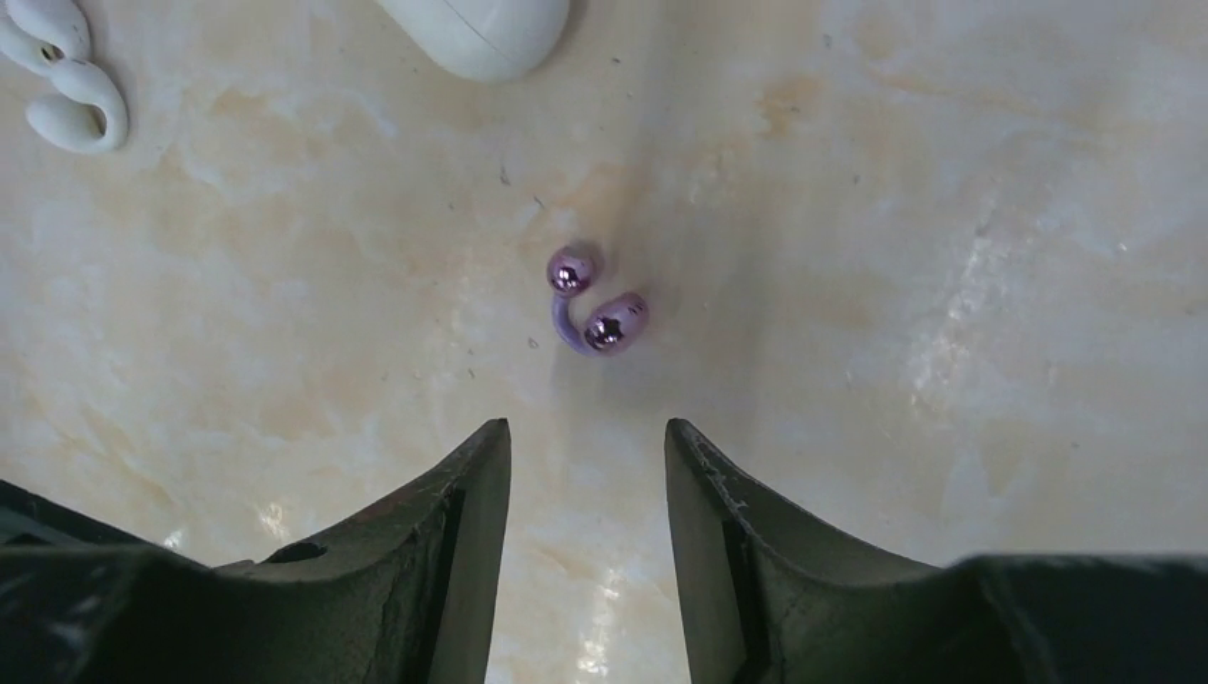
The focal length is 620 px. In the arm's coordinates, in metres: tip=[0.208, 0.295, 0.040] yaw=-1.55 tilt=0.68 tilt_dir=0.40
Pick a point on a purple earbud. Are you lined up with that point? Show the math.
Purple earbud: at (601, 338)
Where the gripper would land if it went straight down: (616, 397)
Gap right in the image: about -0.003 m
Gap up in the image: about 0.018 m
Image right, in the arm's axes = (cos(yaw), sin(yaw)) = (cos(-1.55), sin(-1.55)) = (0.021, -1.000)
Image up, in the arm's axes = (-sin(yaw), cos(yaw)) = (1.000, 0.021)
Move = gap right * image right + gap up * image up = -0.003 * (0.021, -1.000) + 0.018 * (1.000, 0.021) = (0.018, 0.003) m
New position = tip + move = (0.208, 0.295) + (0.018, 0.003) = (0.226, 0.298) m
Distance to move = sqrt(0.018^2 + 0.003^2) = 0.018 m
Lined up (within 0.02 m)? 0.018 < 0.02, so yes
